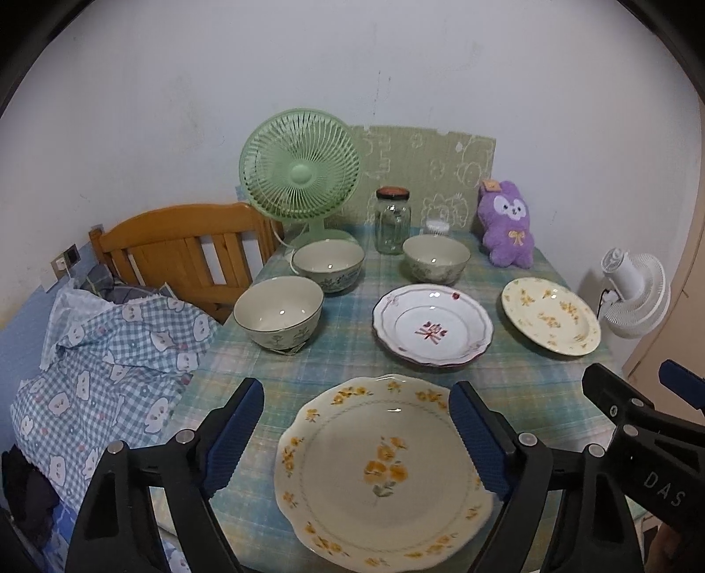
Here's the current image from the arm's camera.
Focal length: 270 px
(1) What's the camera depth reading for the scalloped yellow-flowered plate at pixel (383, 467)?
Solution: 9.6 inches.
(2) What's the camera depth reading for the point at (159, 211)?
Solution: 27.0 inches.
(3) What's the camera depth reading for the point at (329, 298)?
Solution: 19.2 inches.
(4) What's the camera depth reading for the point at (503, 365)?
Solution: 13.7 inches.
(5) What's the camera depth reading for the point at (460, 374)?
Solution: 13.5 inches.
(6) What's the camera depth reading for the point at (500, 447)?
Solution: 2.6 inches.
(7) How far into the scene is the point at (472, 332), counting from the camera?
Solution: 15.1 inches.
